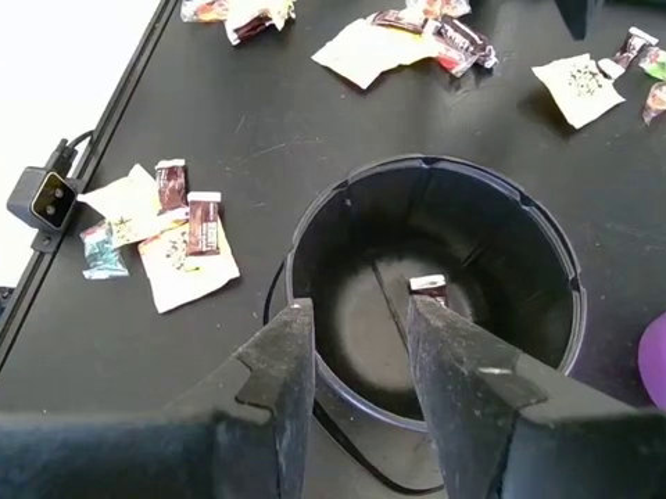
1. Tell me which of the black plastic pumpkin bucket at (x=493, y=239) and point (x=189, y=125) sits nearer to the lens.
The black plastic pumpkin bucket at (x=493, y=239)
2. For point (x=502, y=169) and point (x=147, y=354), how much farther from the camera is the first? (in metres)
Roughly 0.080 m
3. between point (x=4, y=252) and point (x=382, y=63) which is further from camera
Point (x=4, y=252)
